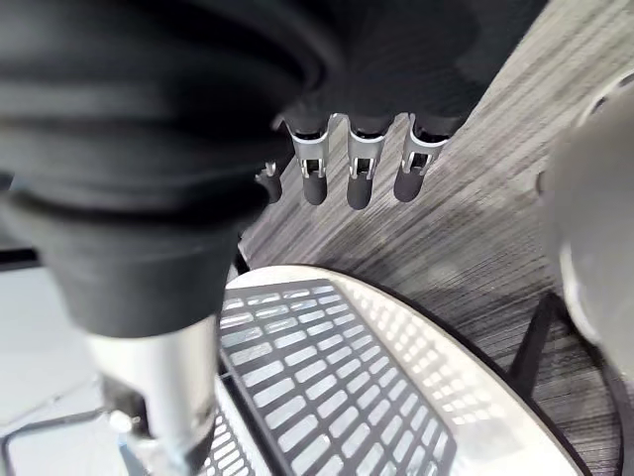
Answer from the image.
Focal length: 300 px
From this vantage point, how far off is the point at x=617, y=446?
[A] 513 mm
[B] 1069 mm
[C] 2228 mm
A
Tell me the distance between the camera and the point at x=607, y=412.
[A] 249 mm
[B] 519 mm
B
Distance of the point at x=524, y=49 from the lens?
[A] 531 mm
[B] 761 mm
A
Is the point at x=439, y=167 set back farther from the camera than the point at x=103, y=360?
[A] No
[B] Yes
B
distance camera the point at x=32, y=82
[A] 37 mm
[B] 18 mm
A
